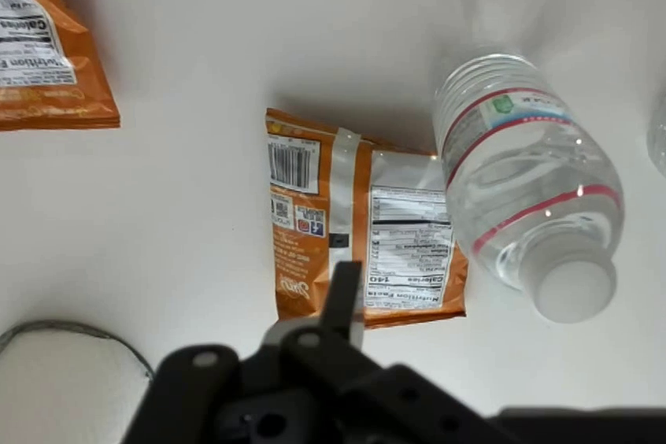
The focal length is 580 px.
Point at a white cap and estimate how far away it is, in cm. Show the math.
Position in the image: (567, 268)
Opposite edges: (525, 292), (612, 263)
Size in the image = sqrt((612 - 525)^2 + (292 - 263)^2) = 92 px
Real size ≈ 2.7 cm
Depth = focal length * real size / size in the image = 580 * 2.7 / 92 = 17.0 cm
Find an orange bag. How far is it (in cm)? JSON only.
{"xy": [4, 73], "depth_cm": 31.0}
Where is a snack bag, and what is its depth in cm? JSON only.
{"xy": [357, 187], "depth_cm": 33.5}
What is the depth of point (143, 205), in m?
0.379
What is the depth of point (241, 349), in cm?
44.4
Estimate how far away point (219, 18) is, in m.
0.321
